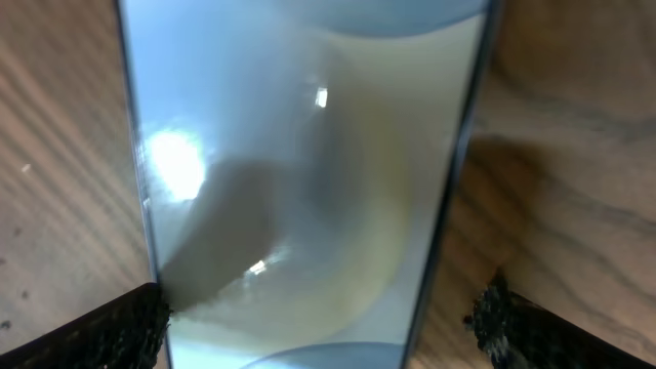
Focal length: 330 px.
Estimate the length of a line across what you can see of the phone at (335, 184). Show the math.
Real size ~ 8.4 cm
Opposite edges: (138, 184), (454, 184)
Size in pixels = 454 - 138 = 316 px
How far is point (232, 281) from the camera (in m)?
0.096
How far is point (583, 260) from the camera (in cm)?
8.8
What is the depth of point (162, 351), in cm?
11.1
